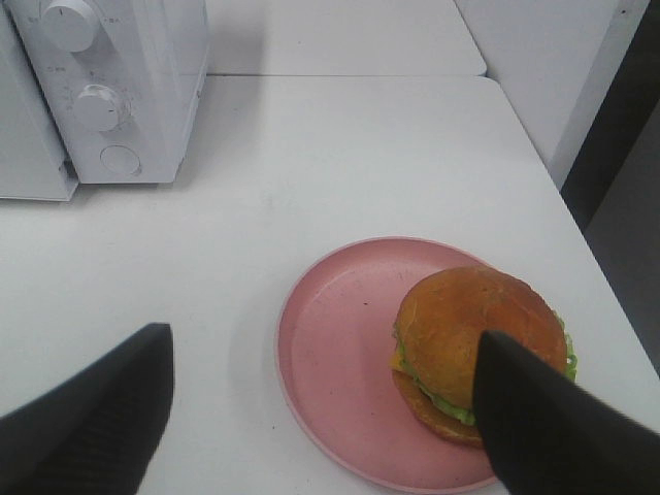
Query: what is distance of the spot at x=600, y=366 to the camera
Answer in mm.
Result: ~403 mm
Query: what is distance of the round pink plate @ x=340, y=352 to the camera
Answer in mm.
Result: ~396 mm
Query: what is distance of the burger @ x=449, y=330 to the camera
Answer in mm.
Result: ~304 mm
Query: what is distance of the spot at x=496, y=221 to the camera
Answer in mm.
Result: ~515 mm
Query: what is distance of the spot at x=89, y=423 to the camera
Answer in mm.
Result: ~76 mm
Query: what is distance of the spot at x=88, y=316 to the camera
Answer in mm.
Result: ~425 mm
